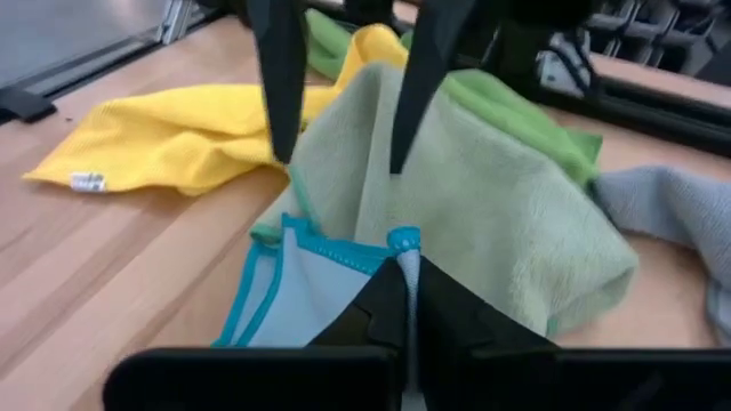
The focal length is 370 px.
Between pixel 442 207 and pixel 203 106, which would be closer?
pixel 442 207

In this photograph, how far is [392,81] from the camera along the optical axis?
22.7 cm

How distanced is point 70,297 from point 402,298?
0.216 metres

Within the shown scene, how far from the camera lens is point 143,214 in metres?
0.247

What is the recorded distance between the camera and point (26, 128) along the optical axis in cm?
29.4

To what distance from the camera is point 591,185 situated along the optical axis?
287mm

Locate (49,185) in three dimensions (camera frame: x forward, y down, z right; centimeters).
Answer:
(25.6, -1.5, -22.2)

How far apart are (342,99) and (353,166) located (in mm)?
49

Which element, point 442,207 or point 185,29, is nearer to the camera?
point 442,207

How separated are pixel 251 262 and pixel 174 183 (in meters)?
0.082

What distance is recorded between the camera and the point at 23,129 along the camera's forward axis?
11.52 inches

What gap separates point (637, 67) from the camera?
1.563 ft

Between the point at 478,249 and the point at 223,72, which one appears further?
the point at 223,72

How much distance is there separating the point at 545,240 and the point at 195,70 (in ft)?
1.197

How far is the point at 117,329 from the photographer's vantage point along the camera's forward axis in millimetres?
195

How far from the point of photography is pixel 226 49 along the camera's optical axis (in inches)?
16.40

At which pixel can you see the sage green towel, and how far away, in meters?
[501, 217], 0.205 meters

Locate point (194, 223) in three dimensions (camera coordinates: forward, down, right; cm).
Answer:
(24.6, 1.1, -11.6)
